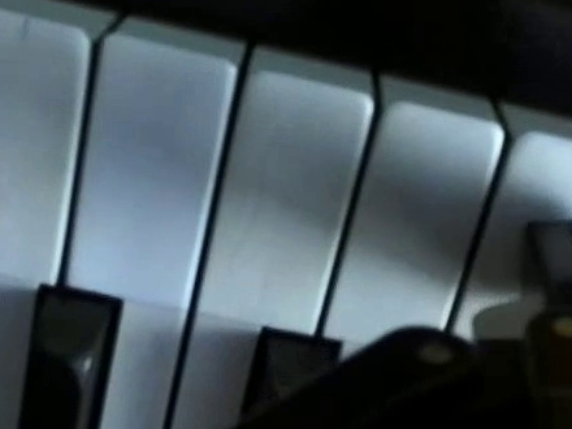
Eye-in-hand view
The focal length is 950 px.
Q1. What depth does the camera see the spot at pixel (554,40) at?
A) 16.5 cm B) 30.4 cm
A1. A

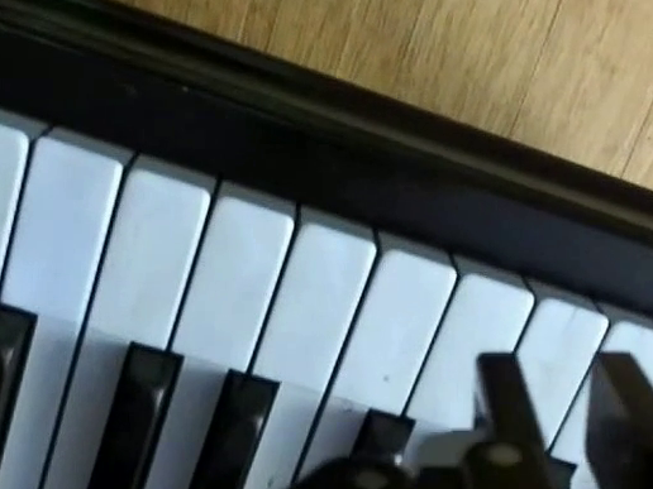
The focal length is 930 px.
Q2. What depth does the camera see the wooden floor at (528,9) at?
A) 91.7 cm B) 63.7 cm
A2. A

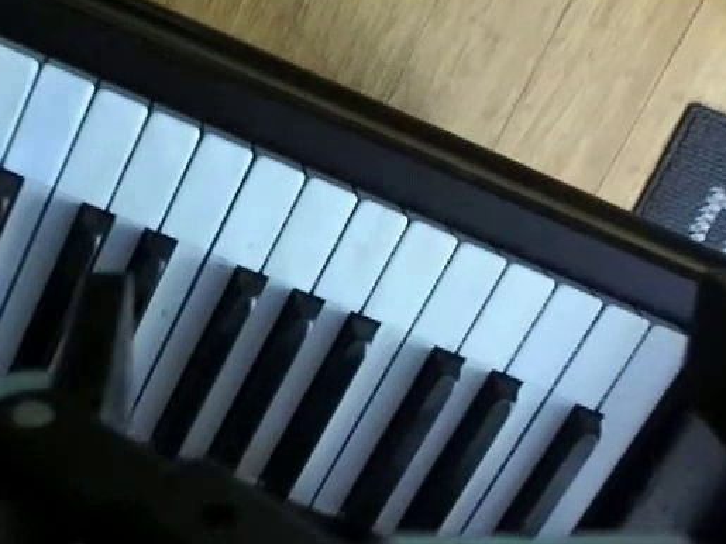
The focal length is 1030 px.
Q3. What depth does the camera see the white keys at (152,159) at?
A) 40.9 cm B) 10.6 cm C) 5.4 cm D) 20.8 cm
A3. A

